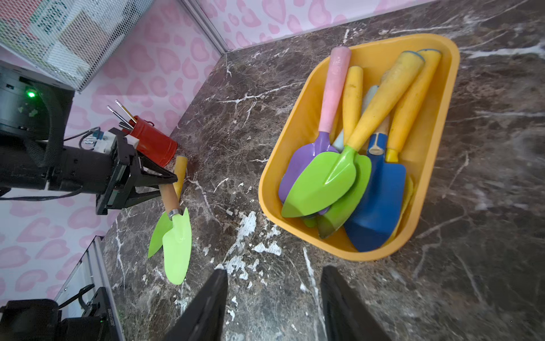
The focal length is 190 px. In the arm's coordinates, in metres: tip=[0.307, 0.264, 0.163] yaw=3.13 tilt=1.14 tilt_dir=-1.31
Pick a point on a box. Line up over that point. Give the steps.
Box: pixel (306, 118)
Spot straight below the gripper: (343, 298)
Gap right in the image ≈ 0.002 m
Gap up in the image ≈ 0.208 m
Image right, in the arm's axes = (cos(yaw), sin(yaw)) = (cos(3.13), sin(3.13)) = (-1.000, 0.012)
Image up, in the arm's axes = (-sin(yaw), cos(yaw)) = (-0.012, -1.000)
Move = gap right × image right + gap up × image up = 0.002 × (-1.000, 0.012) + 0.208 × (-0.012, -1.000) = (-0.004, -0.208) m
New position = tip + move = (0.307, 0.264) + (-0.004, -0.208) = (0.303, 0.056) m
Length of the move = √((-0.004)² + (-0.208)²) = 0.208 m
Already lined up (within 0.02 m)? 0.208 ≥ 0.02, so no
